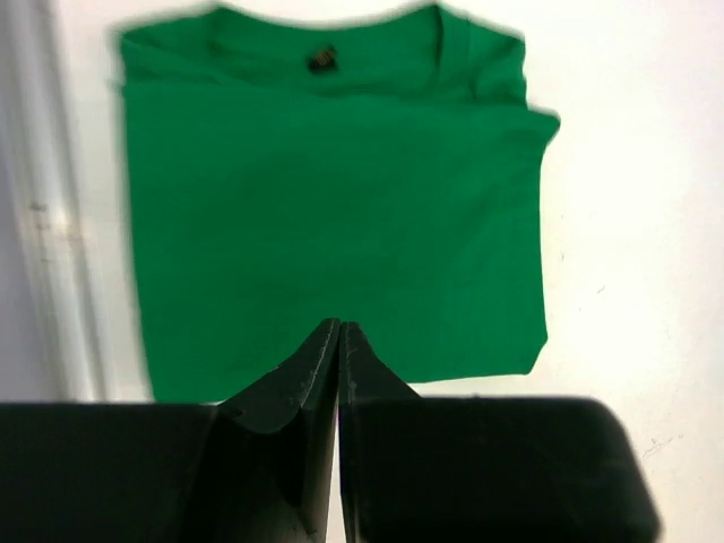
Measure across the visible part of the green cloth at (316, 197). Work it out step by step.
Physical size ≈ 26.7 cm
Endpoints: (130, 209), (538, 184)
Apparent size = √((538 - 130)² + (209 - 184)²) = 409 px
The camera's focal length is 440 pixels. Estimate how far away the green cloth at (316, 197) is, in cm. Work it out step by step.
Distance = focal length × physical size / apparent size = 440 × 26.7 / 409 = 28.7 cm
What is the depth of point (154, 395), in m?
0.281
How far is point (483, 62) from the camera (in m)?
0.285
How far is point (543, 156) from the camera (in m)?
0.309
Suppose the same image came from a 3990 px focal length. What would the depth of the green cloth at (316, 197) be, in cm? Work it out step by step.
Distance = focal length × physical size / apparent size = 3990 × 26.7 / 409 = 260.5 cm
